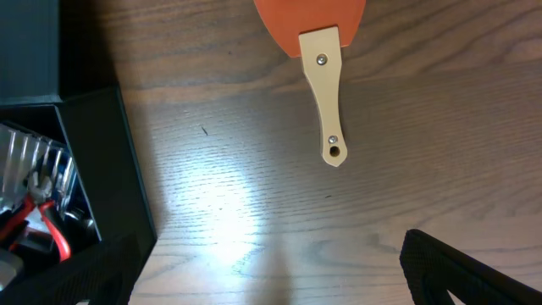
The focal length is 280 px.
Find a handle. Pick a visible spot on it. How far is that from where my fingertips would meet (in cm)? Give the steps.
Where the fingertips would meet: at (267, 252), depth ≈ 9.5 cm
Handle: at (318, 41), depth ≈ 23.2 cm
Ahead = object depth - fingertip depth = 23.2 - 9.5 = 13.7 cm
Right of the fingertips ≈ 4.3 cm
Down from the fingertips ≈ -12.7 cm
Distance = √(ahead² + right² + down²) = √(13.7² + 4.3² + (-12.7)²) = 19.2 cm
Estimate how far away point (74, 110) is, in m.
0.20
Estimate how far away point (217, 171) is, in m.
0.29
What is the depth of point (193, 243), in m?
0.32
